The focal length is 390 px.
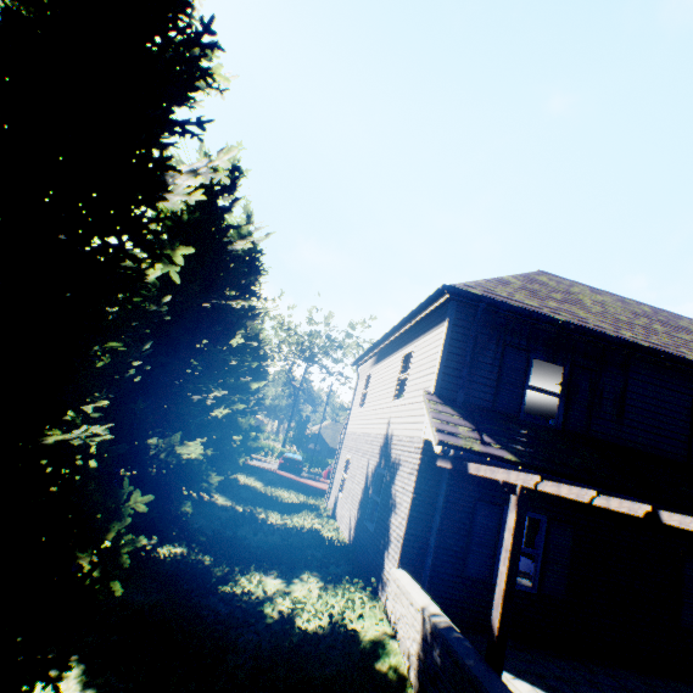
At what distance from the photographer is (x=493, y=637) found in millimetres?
4833

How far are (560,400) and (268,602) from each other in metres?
7.81

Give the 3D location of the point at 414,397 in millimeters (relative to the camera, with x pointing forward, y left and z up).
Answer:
(9785, -1689, -1319)

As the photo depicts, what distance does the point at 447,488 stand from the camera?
8.30 metres

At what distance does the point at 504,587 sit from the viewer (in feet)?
16.2

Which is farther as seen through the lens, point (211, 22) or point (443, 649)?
point (443, 649)

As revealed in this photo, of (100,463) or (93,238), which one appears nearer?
(100,463)

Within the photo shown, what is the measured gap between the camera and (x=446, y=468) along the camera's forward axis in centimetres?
825

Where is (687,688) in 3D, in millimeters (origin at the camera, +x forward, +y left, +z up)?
(7844, -6870, -6938)

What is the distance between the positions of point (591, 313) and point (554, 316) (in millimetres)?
2512

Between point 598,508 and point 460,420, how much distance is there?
292 cm

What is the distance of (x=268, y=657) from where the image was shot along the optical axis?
20.3 feet

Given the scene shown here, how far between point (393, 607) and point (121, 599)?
18.2ft

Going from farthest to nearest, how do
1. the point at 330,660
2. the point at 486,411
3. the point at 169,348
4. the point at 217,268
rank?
the point at 217,268 > the point at 169,348 > the point at 486,411 > the point at 330,660

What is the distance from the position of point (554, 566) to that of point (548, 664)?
180cm

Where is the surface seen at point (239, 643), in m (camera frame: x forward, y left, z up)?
(6.42, 1.86, -5.15)

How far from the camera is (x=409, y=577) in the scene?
24.0 feet

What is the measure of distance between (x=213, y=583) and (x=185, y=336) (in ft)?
18.7

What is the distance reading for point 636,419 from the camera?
371 inches

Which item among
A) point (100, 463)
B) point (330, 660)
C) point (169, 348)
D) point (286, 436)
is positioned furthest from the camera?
point (286, 436)

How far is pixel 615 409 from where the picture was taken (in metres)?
9.38

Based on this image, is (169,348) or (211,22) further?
(169,348)

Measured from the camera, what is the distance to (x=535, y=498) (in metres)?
5.31
